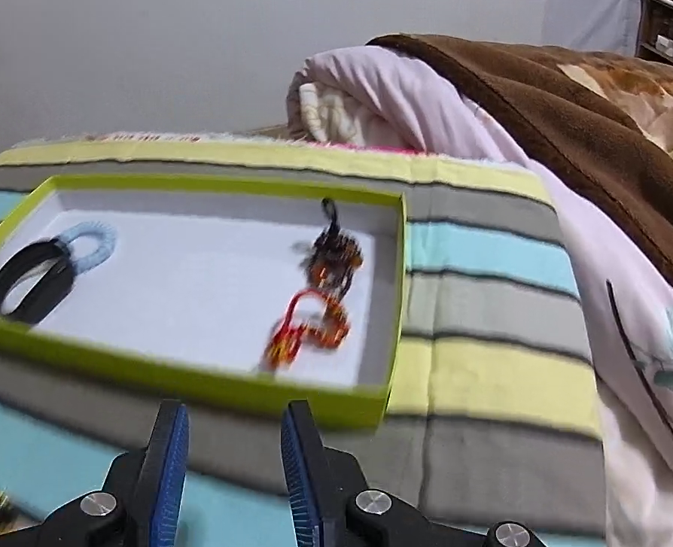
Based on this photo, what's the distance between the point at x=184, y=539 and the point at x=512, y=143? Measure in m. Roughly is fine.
0.47 metres
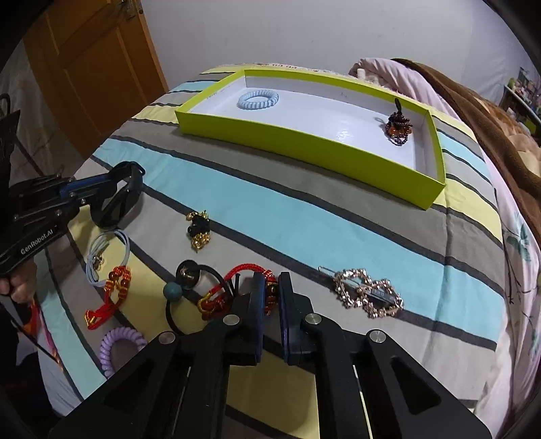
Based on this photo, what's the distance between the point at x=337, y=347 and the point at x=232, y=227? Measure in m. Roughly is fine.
0.11 metres
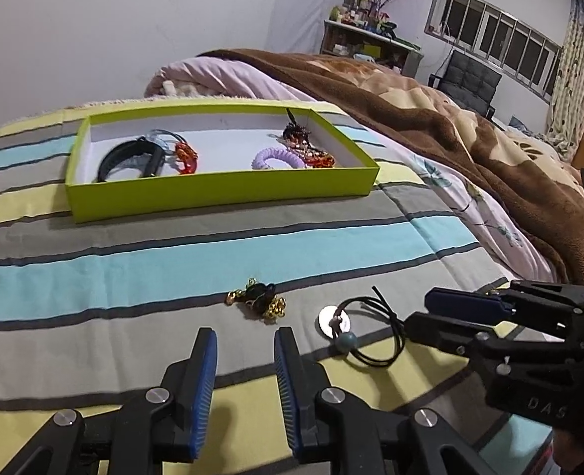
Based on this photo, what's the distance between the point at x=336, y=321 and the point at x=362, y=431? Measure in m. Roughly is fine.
0.12 metres
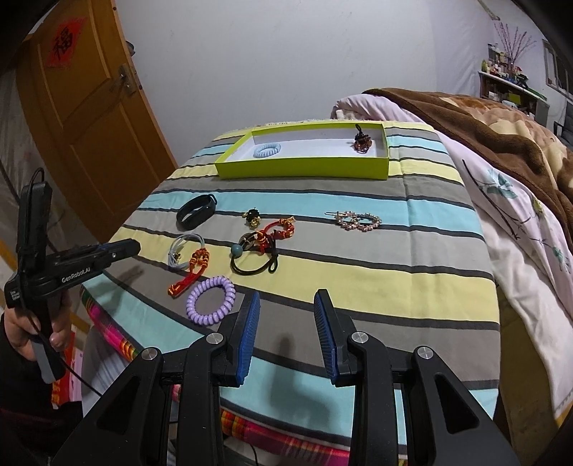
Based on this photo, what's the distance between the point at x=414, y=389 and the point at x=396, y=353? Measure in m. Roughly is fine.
0.02 metres
